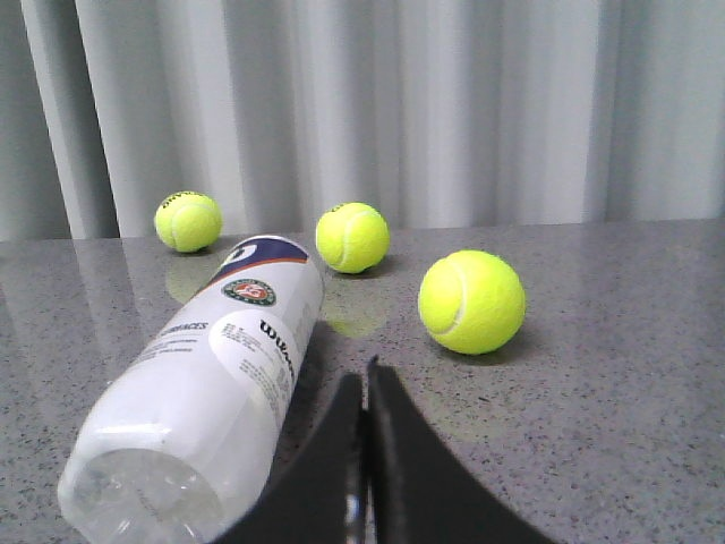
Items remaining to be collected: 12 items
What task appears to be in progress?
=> Picking up tennis balls
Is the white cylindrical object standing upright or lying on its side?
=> Lying on its side
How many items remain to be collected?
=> 12 items
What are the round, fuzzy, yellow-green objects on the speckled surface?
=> Tennis balls
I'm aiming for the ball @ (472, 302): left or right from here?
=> right
